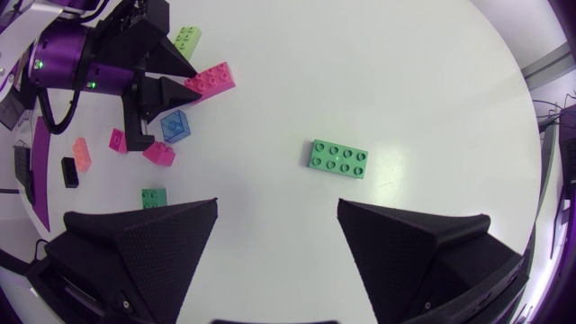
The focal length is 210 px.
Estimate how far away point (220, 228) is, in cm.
23.4
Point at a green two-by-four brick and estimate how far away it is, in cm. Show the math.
Pixel: (339, 157)
Edge pixels: (335, 172), (341, 144)
Apparent size = √((341 - 335)² + (172 - 144)²) = 29 px
Physical size ≈ 3.1 cm
Distance from the camera = focal length × physical size / apparent size = 210 × 3.1 / 29 = 22.4 cm
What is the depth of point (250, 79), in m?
0.252
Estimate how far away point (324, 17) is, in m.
0.257
